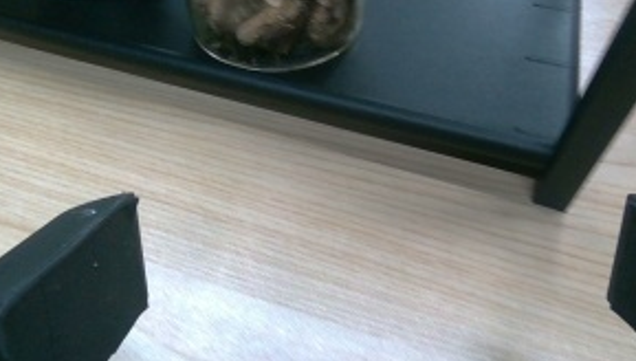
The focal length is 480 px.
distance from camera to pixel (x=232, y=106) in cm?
~17.0 centimetres

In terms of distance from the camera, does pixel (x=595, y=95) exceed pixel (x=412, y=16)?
No

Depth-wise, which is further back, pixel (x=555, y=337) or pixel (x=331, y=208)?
Pixel (x=331, y=208)

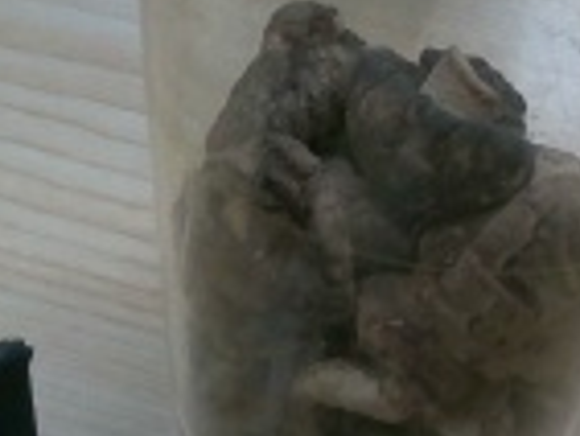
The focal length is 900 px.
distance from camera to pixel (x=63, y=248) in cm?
~16.2 centimetres

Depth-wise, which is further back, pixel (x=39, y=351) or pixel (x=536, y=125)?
Pixel (x=39, y=351)

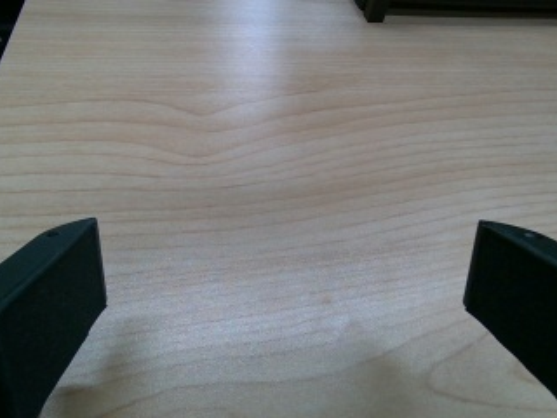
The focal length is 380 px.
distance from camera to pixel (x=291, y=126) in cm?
~16.7 centimetres

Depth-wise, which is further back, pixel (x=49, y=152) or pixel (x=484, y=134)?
Pixel (x=484, y=134)

